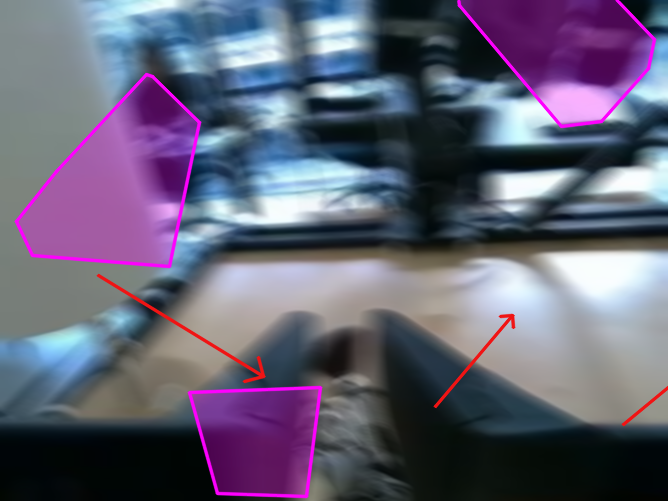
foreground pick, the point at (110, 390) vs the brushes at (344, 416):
brushes at (344, 416)
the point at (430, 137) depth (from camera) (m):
0.64
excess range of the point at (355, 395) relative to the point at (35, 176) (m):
0.05
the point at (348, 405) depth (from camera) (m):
0.30
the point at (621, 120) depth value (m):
0.80
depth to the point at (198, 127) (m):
2.42
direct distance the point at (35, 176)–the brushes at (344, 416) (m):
0.25
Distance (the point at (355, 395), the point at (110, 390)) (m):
0.29
